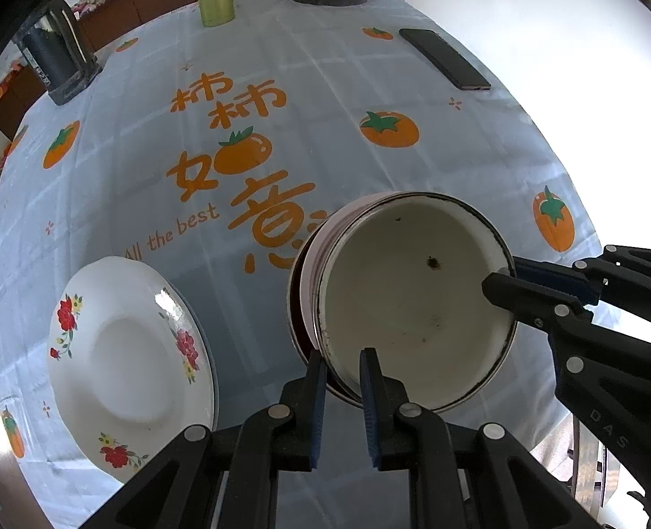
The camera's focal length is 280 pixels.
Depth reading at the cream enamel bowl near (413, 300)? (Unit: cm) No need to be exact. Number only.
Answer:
16
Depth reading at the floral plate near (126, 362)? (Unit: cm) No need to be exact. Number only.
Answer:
17
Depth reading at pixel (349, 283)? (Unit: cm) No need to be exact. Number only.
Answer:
15
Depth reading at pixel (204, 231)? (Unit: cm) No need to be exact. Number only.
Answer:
22
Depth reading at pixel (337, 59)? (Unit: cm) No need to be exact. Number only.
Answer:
29
